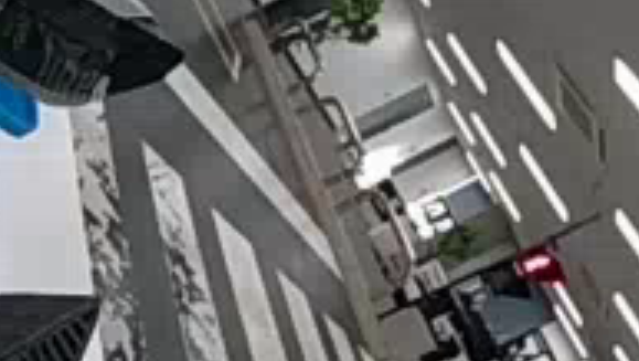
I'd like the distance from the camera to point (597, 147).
Maybe 608.6 centimeters.

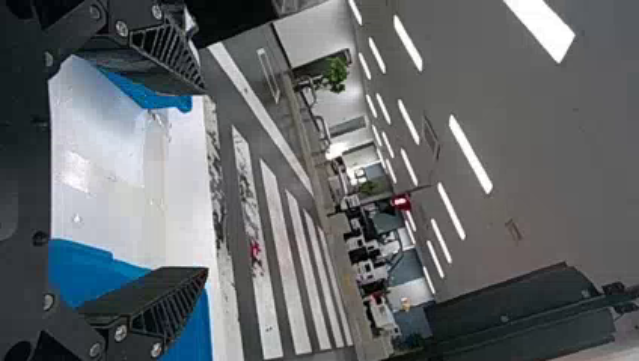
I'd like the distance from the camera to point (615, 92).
Maybe 198.8 centimeters.

